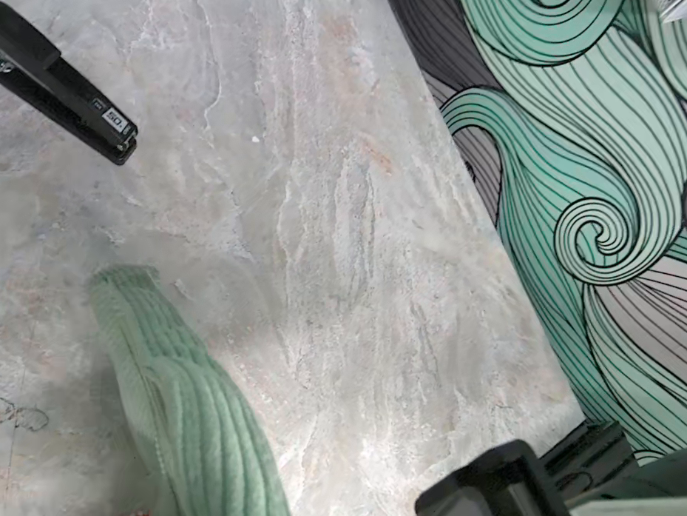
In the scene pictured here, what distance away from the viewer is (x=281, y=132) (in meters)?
0.599

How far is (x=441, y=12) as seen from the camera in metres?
0.809

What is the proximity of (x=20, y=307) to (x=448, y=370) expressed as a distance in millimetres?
455

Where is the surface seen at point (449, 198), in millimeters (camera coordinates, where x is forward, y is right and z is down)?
(709, 140, -71)

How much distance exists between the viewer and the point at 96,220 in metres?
0.448

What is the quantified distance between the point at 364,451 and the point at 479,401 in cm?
17.7

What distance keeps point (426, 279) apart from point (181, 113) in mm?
339

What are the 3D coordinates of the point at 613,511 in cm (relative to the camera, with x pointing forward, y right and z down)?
(14.1, 7.5, 6.6)

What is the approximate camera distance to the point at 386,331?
1.876ft

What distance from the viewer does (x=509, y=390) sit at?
639 mm

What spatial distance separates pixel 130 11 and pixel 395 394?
48.9 centimetres

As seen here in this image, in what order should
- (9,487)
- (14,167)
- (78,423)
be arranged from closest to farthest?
(9,487) < (78,423) < (14,167)

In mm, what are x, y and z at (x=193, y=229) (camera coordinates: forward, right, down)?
(494, -153, -25)

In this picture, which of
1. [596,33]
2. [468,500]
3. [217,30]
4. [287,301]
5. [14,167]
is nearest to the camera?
[468,500]

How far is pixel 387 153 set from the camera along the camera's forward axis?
67.9 centimetres

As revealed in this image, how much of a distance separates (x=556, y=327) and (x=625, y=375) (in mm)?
105

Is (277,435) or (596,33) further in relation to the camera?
(596,33)

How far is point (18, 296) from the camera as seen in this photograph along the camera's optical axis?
390 mm

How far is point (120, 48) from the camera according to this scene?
52.9 centimetres

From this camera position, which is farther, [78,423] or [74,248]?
[74,248]

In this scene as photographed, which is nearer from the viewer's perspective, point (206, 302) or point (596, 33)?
point (206, 302)

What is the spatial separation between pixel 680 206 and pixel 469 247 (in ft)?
0.763

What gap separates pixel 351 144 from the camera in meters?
0.650
